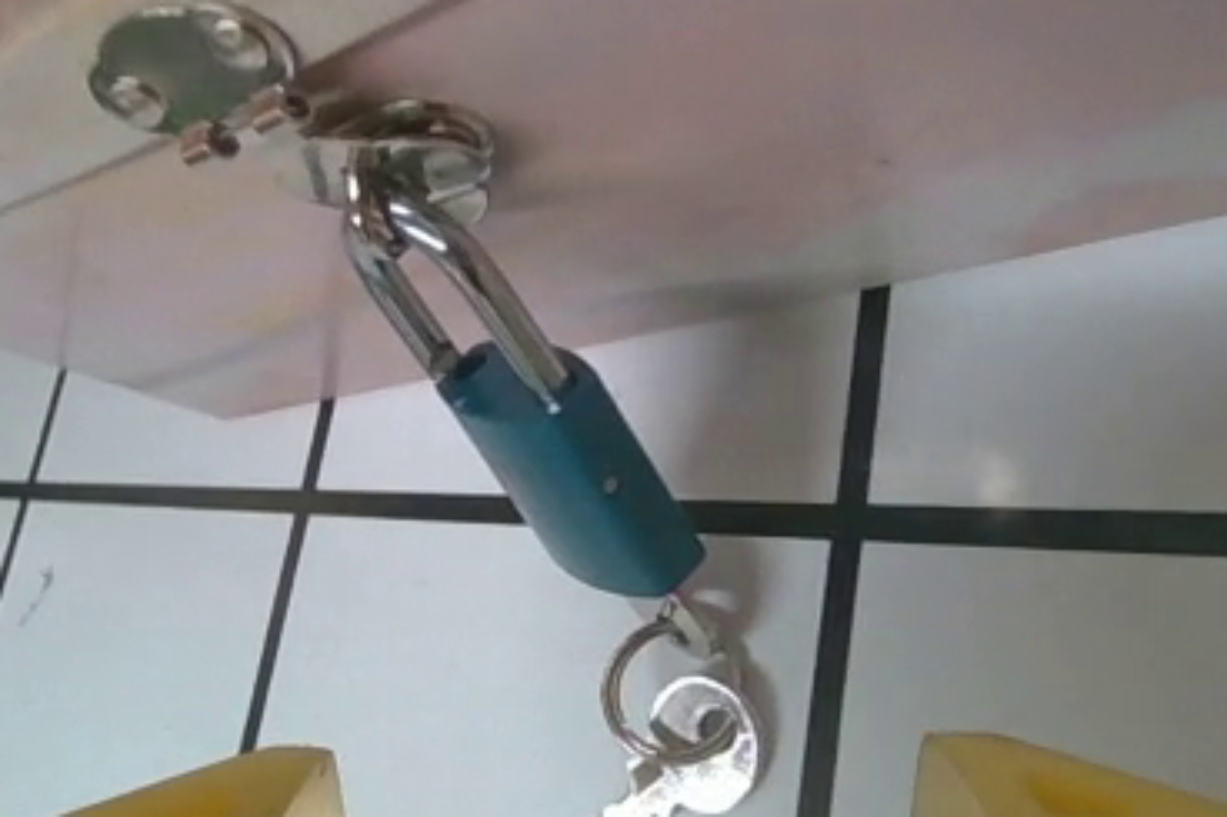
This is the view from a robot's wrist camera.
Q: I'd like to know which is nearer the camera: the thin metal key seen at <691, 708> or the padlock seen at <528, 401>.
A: the padlock
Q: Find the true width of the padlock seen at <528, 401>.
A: 0.013m
